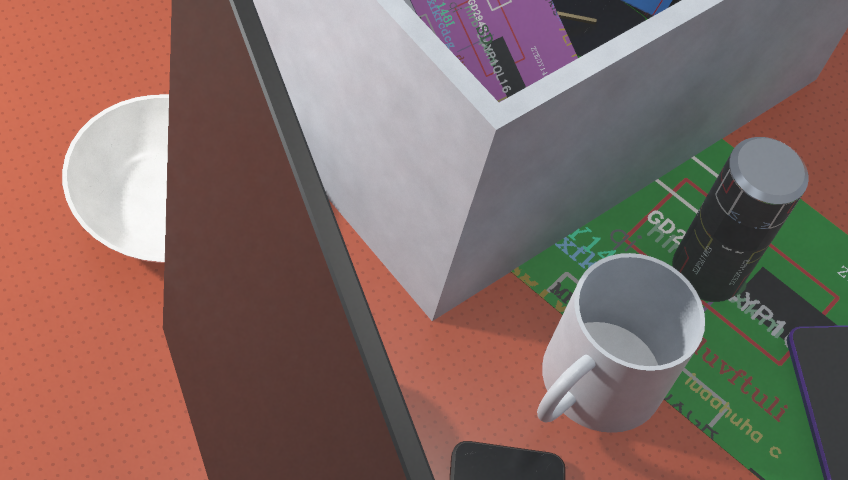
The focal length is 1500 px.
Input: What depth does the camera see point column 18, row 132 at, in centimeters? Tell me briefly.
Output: It's 105.1 cm away.
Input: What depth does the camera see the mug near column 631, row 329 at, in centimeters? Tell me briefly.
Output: It's 103.5 cm away.
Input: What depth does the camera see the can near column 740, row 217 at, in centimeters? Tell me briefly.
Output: It's 97.7 cm away.
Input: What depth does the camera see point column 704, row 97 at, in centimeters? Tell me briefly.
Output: It's 104.3 cm away.
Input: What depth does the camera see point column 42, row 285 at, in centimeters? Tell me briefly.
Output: It's 99.0 cm away.
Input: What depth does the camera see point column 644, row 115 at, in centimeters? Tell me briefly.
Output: It's 98.8 cm away.
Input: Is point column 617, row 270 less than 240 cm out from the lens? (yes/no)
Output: yes
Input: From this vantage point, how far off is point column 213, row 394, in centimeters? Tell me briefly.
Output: About 73.0 cm.
